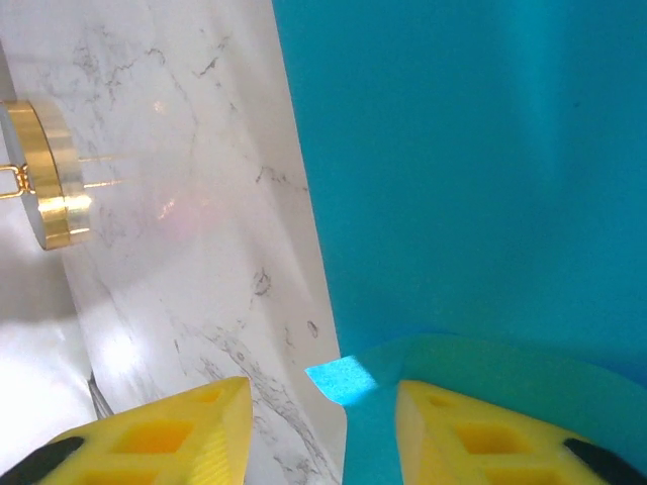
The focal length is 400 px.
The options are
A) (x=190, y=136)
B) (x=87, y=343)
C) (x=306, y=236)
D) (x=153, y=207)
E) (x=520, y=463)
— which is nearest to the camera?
(x=520, y=463)

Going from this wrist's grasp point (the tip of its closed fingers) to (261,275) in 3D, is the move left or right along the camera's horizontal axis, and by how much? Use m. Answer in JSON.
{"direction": "left", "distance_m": 0.021}

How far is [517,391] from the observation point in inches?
2.78

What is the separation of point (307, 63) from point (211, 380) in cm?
15.7

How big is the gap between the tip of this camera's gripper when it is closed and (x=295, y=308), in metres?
0.034

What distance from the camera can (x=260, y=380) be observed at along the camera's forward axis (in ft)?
0.504

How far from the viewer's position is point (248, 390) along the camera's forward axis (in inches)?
3.51

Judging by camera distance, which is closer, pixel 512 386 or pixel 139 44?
pixel 512 386

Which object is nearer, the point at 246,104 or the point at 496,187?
the point at 496,187

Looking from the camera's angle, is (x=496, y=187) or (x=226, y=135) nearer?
(x=496, y=187)

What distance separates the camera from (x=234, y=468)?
0.078 m

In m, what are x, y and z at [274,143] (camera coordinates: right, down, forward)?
(-0.013, -0.028, 0.109)

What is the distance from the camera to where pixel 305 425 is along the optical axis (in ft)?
0.447

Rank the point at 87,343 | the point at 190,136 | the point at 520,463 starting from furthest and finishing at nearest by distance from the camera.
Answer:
the point at 87,343 > the point at 190,136 > the point at 520,463

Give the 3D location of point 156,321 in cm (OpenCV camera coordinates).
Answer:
(-10.2, 4.6, 24.2)

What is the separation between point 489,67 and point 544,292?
3.6cm

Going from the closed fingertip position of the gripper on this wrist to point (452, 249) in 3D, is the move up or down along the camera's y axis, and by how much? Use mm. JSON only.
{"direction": "up", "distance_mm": 35}

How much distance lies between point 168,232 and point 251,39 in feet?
0.361

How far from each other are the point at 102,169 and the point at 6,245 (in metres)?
0.376

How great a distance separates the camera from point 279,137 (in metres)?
0.107

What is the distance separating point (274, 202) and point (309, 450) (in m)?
0.087

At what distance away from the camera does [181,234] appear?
17.5 centimetres

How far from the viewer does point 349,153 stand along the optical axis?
87mm

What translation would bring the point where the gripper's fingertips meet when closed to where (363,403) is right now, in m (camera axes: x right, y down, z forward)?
(0.009, 0.003, 0.006)

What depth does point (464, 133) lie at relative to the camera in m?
0.066

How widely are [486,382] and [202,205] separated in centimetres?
11.7

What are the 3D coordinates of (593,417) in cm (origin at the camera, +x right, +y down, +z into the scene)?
(4.2, 2.7, 6.1)
